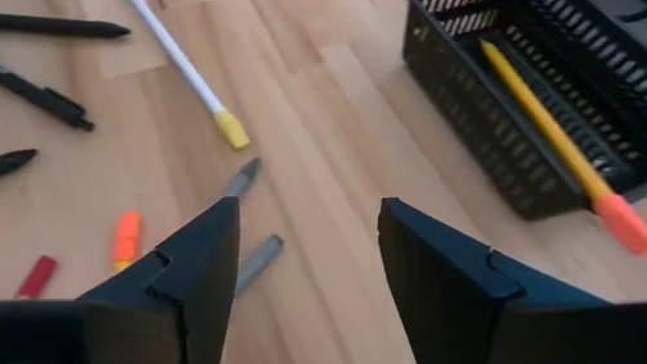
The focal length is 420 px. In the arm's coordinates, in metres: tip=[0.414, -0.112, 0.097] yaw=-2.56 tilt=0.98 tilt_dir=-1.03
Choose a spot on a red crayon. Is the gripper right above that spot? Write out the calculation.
Red crayon: at (35, 276)
Spot straight below the gripper: (283, 310)
Error right in the picture ~ -0.113 m
Error up in the picture ~ 0.010 m
Picture right, in the arm's axes = (cos(yaw), sin(yaw)) = (cos(-2.56), sin(-2.56)) = (-0.836, -0.549)
Picture up, in the arm's axes = (-sin(yaw), cos(yaw)) = (0.549, -0.836)
Move = error right * picture right + error up * picture up = -0.113 * (-0.836, -0.549) + 0.010 * (0.549, -0.836) = (0.100, 0.054) m
New position = tip + move = (0.414, -0.112) + (0.100, 0.054) = (0.514, -0.058) m
Distance to move = sqrt(0.100**2 + 0.054**2) = 0.114 m
Lined up (within 0.02 m)? 0.114 >= 0.02, so no
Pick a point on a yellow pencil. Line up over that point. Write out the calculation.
Yellow pencil: at (546, 119)
Spot straight below the gripper: (283, 310)
Error right in the picture ~ 0.131 m
Error up in the picture ~ 0.085 m
Picture right, in the arm's axes = (cos(yaw), sin(yaw)) = (cos(-2.56), sin(-2.56)) = (-0.836, -0.549)
Picture up, in the arm's axes = (-sin(yaw), cos(yaw)) = (0.549, -0.836)
Move = error right * picture right + error up * picture up = 0.131 * (-0.836, -0.549) + 0.085 * (0.549, -0.836) = (-0.063, -0.143) m
New position = tip + move = (0.414, -0.112) + (-0.063, -0.143) = (0.351, -0.255) m
Distance to move = sqrt((-0.063)**2 + (-0.143)**2) = 0.156 m
Already lined up (within 0.02 m)? 0.156 >= 0.02, so no
